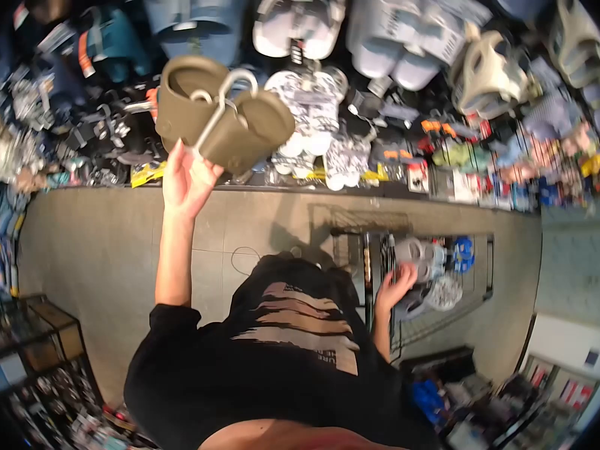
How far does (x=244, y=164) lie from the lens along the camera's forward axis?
0.359 m

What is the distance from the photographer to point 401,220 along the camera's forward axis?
5.391 ft

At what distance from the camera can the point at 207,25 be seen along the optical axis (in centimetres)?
31.3

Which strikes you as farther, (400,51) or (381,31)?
(400,51)

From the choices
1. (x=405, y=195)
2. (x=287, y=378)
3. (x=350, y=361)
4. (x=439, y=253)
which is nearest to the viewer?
(x=287, y=378)

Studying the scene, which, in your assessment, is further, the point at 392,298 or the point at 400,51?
the point at 392,298

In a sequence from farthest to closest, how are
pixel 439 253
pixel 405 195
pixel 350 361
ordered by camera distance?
1. pixel 405 195
2. pixel 439 253
3. pixel 350 361

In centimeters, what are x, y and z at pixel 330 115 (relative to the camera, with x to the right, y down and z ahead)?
(9.0, -32.1, 62.2)

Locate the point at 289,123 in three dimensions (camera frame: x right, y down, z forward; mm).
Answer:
(-16, -145, 307)

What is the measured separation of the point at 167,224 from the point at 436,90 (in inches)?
37.29

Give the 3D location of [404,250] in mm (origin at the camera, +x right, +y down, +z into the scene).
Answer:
(496, 123, 1010)

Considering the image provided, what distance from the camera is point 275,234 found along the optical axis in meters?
1.586

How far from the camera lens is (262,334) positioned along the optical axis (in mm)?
275

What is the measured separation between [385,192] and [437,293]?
78.7 centimetres

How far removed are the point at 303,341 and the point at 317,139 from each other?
606 mm

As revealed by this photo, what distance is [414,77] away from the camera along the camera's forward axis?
16.53 inches

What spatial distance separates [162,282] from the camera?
0.371 metres

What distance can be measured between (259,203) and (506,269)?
8.415 feet

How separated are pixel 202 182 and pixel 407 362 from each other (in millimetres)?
2130

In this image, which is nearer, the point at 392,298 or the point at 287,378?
the point at 287,378

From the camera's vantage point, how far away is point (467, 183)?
1.425 metres

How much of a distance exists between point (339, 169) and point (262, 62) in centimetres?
55.6

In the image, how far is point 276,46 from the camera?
0.406 meters
